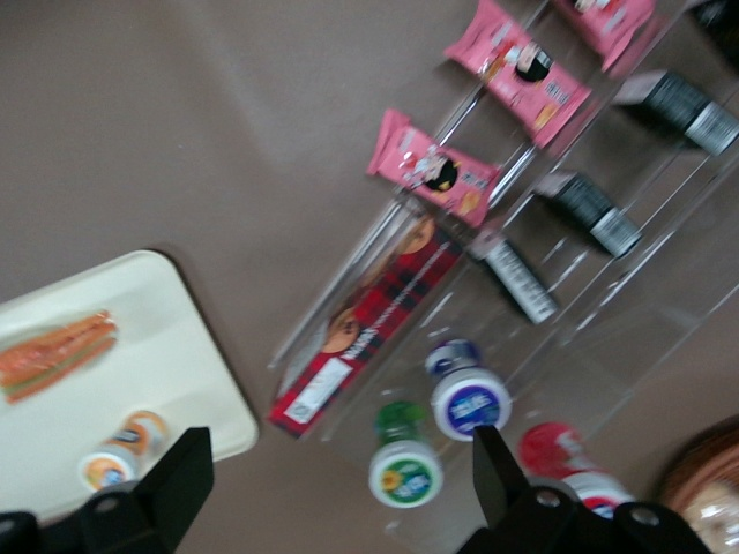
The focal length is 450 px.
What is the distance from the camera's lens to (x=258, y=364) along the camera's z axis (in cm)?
51.5

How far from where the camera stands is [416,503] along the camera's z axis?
361 millimetres

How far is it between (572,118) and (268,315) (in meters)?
0.368

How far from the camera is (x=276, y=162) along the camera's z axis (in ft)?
1.496

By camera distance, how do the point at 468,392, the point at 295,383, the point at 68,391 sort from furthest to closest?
the point at 68,391 → the point at 295,383 → the point at 468,392

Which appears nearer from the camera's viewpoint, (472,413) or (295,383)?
(472,413)

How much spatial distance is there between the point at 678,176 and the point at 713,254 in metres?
0.098

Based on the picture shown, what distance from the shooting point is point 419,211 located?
0.452 m

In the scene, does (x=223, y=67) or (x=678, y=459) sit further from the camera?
(x=678, y=459)

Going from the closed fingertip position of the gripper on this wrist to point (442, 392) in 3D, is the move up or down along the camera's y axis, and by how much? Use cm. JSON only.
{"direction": "down", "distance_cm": 3.4}

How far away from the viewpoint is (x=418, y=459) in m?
0.350

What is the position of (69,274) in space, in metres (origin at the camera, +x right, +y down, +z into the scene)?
(-0.337, -0.004, 0.487)

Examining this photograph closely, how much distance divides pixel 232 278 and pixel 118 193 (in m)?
0.147

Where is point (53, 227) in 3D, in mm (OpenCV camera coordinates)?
(-346, -54, 474)

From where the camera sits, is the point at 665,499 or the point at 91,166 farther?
the point at 665,499

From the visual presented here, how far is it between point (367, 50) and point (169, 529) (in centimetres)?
42.8

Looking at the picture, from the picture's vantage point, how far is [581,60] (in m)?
0.424

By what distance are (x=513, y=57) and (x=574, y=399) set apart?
0.385m

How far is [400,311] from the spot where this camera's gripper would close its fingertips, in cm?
22.9

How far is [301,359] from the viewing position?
447mm

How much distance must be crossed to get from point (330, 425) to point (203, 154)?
337 millimetres

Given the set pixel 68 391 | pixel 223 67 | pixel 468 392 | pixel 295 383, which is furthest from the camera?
pixel 68 391

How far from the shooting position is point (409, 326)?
49.1 centimetres

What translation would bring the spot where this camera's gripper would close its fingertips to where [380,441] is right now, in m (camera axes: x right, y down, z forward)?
(0.015, 0.089, 0.230)

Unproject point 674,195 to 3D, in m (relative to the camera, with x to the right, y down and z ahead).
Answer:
(0.315, -0.086, 0.462)

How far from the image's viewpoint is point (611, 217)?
32.7cm

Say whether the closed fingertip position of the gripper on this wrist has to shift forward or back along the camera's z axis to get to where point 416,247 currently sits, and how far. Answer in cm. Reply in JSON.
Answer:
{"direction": "forward", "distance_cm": 21.0}
